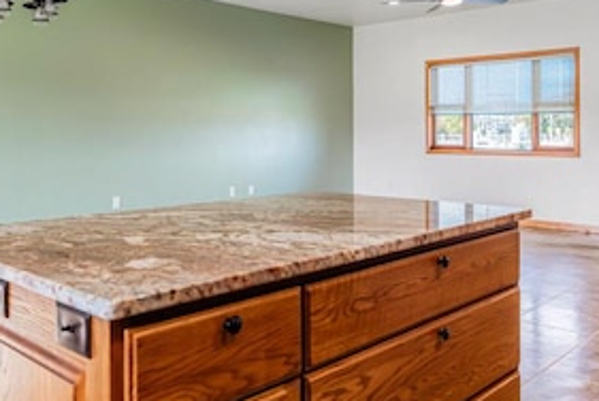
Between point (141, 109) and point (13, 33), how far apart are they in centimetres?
147

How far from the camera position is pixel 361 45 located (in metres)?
9.02

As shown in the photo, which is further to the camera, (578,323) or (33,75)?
(33,75)

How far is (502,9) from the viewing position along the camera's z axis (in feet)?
24.7

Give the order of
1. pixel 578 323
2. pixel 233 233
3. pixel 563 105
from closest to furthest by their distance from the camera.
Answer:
pixel 233 233 < pixel 578 323 < pixel 563 105

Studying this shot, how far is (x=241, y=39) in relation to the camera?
7.52 m

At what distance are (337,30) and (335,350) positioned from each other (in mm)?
7870

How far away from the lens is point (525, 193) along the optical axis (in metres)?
7.64

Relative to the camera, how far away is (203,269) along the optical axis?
1.22 metres

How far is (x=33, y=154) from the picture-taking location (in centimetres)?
573

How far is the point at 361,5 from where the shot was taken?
7527mm

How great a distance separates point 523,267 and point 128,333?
4.81 metres

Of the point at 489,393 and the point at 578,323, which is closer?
the point at 489,393

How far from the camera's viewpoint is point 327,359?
1422 mm

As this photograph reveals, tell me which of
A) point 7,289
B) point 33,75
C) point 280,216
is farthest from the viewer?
point 33,75

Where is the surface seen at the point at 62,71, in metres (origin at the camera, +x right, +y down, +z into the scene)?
(-2.18, -1.20, 5.85)

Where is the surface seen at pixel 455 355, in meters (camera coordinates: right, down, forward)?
(0.43, 0.43, 1.86)

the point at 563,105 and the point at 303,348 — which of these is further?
the point at 563,105

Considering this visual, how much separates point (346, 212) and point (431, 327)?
1.65 ft

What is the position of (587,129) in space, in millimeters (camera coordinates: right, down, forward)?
(3108, -790, 7086)

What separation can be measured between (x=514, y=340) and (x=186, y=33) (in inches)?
220

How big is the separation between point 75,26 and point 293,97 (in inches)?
122

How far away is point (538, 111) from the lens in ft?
24.7
